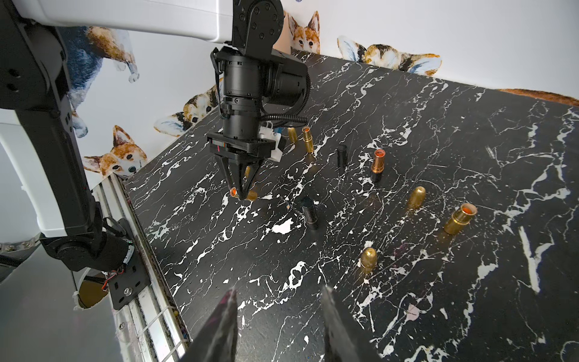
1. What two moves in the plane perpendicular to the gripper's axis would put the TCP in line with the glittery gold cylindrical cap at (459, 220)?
Right by 23.7 cm; down by 7.5 cm
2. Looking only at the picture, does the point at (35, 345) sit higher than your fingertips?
No
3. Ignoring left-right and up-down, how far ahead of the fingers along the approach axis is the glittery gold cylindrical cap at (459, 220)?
16.0 cm
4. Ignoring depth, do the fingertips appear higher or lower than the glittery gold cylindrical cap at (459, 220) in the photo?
Lower
